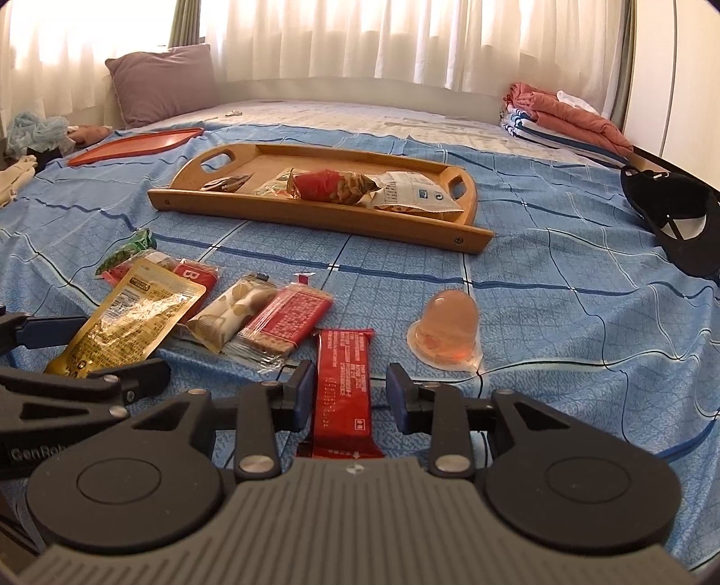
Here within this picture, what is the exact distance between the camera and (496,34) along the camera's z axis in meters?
1.179

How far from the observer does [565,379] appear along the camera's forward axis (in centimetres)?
16.9

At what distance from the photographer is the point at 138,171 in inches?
18.83

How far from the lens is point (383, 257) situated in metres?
0.286

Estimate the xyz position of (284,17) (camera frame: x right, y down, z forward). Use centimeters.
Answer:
(-37.5, -140.1, 129.4)

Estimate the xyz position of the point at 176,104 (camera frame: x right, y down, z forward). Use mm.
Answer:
(-870, -882, 1270)

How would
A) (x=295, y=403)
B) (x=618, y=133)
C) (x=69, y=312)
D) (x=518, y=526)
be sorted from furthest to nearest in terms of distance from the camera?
(x=618, y=133), (x=69, y=312), (x=295, y=403), (x=518, y=526)

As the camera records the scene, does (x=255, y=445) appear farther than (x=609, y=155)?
No

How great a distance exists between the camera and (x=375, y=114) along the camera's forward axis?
1218mm

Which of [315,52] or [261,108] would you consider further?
[315,52]

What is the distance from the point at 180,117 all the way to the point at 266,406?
157.4cm

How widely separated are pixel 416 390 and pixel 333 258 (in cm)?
19.1

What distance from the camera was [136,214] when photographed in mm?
322

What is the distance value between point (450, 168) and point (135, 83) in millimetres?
1437

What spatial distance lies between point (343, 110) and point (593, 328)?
4.305 ft

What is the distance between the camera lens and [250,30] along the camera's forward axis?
1349mm

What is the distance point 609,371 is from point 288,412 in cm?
20.7

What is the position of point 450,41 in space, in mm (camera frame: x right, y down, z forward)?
(442, -1161, 1226)

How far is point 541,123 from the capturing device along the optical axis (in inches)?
41.30

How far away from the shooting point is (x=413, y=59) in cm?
133.6

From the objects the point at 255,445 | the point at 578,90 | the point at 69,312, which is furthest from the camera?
the point at 578,90

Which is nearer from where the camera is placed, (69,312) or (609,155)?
(69,312)

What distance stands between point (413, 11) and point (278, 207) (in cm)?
155.4
